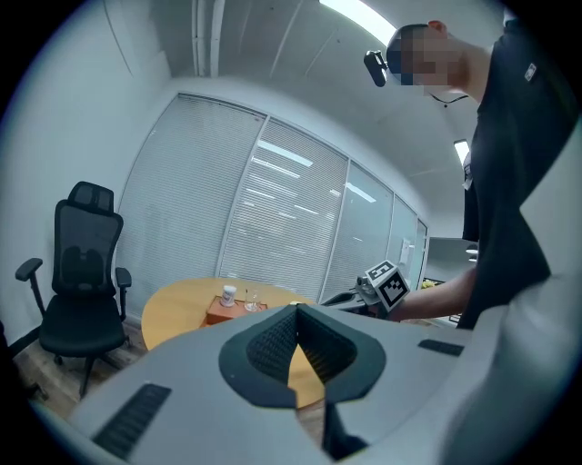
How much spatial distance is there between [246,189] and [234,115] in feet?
2.725

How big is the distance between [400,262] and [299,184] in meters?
2.207

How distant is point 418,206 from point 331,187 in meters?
2.423

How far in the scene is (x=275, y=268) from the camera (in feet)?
4.154

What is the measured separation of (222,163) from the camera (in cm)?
107.8

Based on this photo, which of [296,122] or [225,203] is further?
[296,122]

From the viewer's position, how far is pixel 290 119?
1300 mm

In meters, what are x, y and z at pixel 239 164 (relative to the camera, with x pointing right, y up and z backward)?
(-0.484, 0.628, -1.134)

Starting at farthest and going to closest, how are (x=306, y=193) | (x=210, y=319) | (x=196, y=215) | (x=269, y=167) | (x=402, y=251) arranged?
1. (x=402, y=251)
2. (x=306, y=193)
3. (x=269, y=167)
4. (x=196, y=215)
5. (x=210, y=319)

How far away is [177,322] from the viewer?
352 millimetres

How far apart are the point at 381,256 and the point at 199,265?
7.407ft

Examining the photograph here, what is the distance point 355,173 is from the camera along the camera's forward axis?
1617 millimetres

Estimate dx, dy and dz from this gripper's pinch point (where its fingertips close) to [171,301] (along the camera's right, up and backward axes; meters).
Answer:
(-0.539, -0.249, -0.338)

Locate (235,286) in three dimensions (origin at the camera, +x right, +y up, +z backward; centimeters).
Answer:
(-40.9, -38.0, -89.9)

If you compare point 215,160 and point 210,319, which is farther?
point 215,160

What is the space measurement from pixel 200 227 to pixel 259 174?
70.3cm

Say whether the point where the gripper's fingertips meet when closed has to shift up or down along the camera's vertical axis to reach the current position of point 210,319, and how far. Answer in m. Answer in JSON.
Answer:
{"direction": "down", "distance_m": 0.261}

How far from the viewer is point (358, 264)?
64.68 inches

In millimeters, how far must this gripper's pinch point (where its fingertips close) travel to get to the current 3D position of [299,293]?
1378

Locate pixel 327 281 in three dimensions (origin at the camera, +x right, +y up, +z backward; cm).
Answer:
(39.6, -54.0, -147.3)

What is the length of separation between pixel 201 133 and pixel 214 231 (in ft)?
3.132

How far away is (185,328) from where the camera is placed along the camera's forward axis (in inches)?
13.57

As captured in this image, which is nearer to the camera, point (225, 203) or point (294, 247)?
point (225, 203)

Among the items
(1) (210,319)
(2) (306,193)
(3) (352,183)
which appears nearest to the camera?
(1) (210,319)

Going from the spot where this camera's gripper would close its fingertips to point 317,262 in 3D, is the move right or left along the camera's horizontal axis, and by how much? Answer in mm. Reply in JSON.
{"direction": "right", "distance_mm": 260}

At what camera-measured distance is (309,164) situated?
1.378 meters

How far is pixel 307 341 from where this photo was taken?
0.085 m
